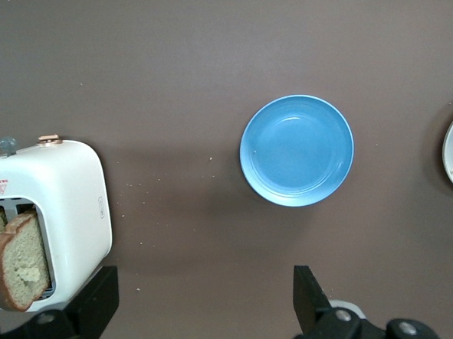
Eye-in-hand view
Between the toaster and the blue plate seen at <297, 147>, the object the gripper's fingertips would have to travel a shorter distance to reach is the toaster.
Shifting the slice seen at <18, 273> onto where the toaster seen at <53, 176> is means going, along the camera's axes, 0.02 m right, 0.11 m up and 0.04 m forward.
